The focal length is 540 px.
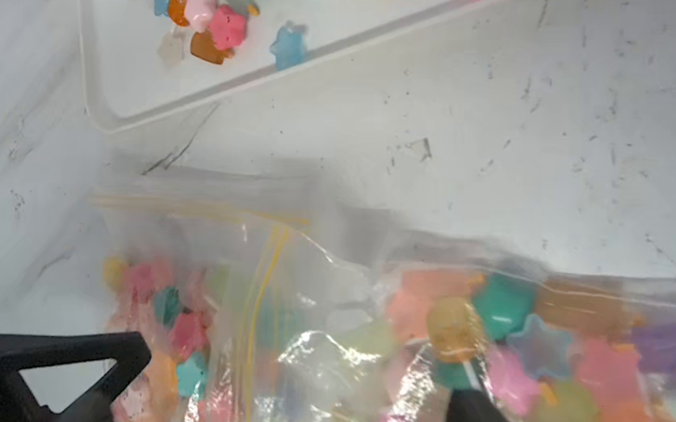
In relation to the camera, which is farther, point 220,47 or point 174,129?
point 174,129

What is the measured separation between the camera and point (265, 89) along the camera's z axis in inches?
11.59

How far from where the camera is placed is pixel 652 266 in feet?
0.691

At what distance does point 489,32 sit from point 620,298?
105mm

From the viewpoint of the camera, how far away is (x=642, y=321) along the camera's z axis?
0.208 meters

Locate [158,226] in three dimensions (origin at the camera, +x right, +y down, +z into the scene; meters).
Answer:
(-0.116, 0.008, 0.342)

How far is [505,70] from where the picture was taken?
22.7 centimetres

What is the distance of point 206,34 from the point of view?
1.000 feet

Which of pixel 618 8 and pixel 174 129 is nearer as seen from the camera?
pixel 618 8

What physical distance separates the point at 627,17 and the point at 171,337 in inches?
10.85

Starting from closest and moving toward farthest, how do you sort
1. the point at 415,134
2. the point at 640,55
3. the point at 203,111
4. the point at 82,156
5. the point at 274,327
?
the point at 640,55 → the point at 415,134 → the point at 274,327 → the point at 203,111 → the point at 82,156

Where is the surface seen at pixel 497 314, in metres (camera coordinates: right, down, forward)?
(0.060, 0.035, 0.228)

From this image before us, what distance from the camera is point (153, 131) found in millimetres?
349

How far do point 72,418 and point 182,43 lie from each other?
10.71 inches

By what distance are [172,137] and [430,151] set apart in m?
0.175

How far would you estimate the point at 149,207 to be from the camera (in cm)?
34.6

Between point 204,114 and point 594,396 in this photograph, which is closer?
point 594,396

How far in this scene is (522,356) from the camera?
223mm

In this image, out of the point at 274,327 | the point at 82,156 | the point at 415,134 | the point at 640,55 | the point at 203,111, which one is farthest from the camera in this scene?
the point at 82,156

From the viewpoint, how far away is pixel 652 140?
0.673 ft

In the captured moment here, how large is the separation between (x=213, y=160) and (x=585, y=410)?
0.212 metres

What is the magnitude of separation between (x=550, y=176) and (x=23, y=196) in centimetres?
41.8

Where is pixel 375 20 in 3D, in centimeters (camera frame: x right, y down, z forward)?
(1.7, -8.5, 25.2)
